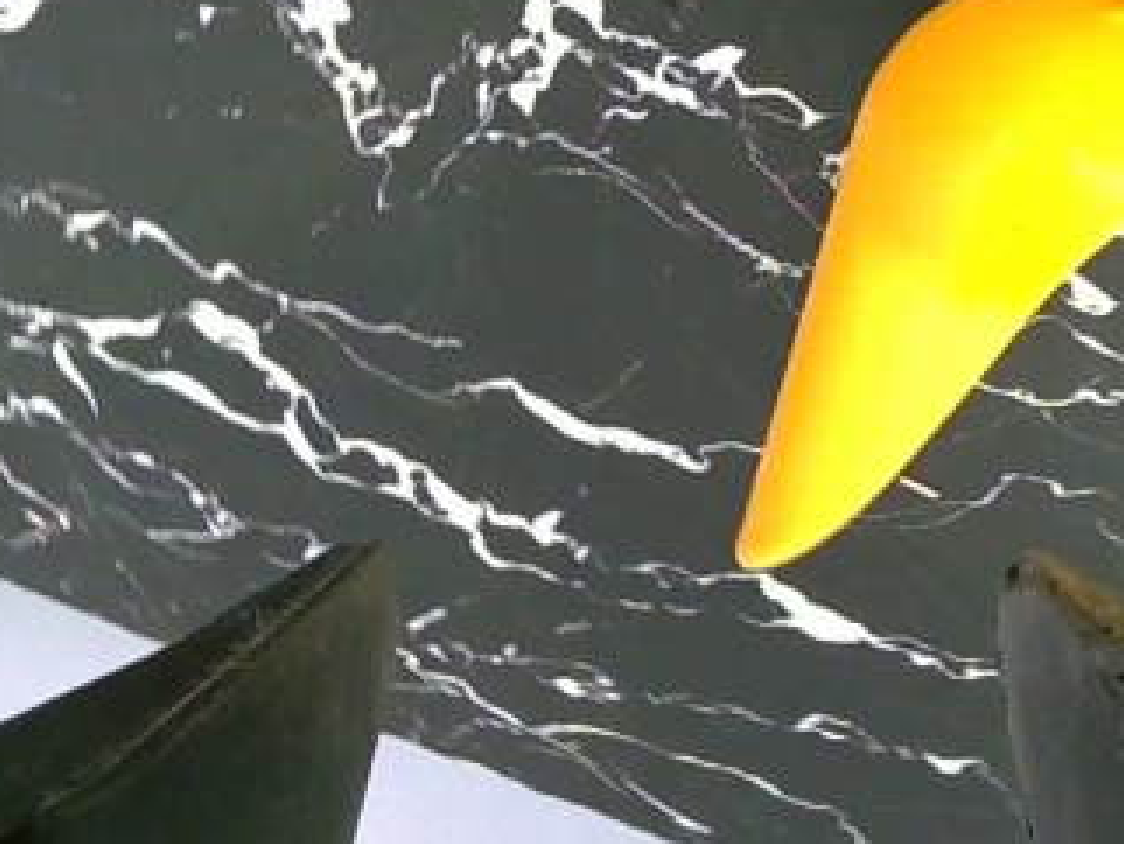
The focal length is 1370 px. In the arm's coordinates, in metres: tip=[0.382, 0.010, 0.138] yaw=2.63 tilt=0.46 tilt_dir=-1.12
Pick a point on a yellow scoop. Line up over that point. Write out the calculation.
Yellow scoop: at (1048, 103)
Spot straight below the gripper: (879, 288)
Gap right in the image ≈ 0.019 m
Gap up in the image ≈ 0.030 m
Image right, in the arm's axes = (cos(yaw), sin(yaw)) = (cos(2.63), sin(2.63)) = (-0.872, 0.490)
Image up, in the arm's axes = (-sin(yaw), cos(yaw)) = (-0.490, -0.872)
Move = gap right × image right + gap up × image up = 0.019 × (-0.872, 0.490) + 0.030 × (-0.490, -0.872) = (-0.031, -0.017) m
Goal = tip + move = (0.382, 0.010) + (-0.031, -0.017) = (0.351, -0.007) m
Length of the move = √((-0.031)² + (-0.017)²) = 0.035 m
Lined up to begin with (within 0.02 m)? 0.035 ≥ 0.02, so no
